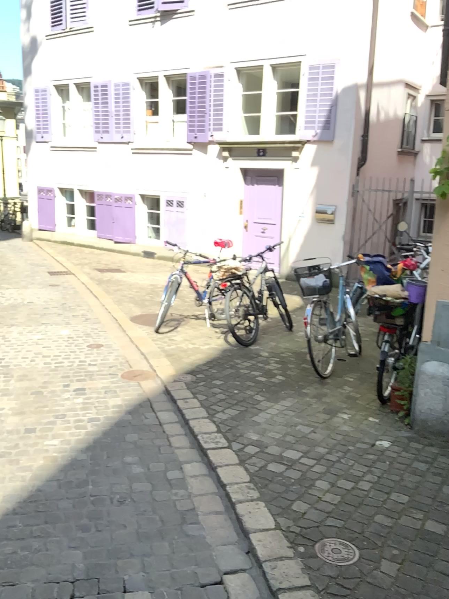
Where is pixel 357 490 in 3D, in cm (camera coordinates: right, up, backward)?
(70, -101, -301)

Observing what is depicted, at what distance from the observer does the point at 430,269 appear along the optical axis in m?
3.83

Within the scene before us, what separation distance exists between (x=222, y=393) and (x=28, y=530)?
2040 millimetres

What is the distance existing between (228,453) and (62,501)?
1.00 meters

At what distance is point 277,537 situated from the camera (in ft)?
8.39

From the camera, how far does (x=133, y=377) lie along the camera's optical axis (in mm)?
4728

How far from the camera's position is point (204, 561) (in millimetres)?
2427

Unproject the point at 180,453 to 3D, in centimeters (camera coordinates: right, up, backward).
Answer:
(-26, -92, -340)

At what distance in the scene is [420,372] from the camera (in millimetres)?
3840

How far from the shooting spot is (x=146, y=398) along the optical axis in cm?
427

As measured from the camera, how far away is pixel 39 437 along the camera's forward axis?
3.58 metres

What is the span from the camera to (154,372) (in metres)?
4.86

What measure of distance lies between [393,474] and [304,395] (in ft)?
4.22

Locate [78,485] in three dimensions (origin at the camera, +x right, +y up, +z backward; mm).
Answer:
(-774, -984, -3000)

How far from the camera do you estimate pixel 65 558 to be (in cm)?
240

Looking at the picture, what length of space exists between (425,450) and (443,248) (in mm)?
1310

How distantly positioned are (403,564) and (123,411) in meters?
2.21
